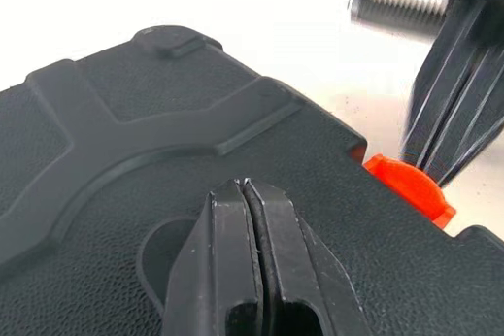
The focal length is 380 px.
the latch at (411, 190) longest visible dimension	0.029 metres
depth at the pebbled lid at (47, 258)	0.101 metres
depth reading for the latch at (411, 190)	0.114 metres
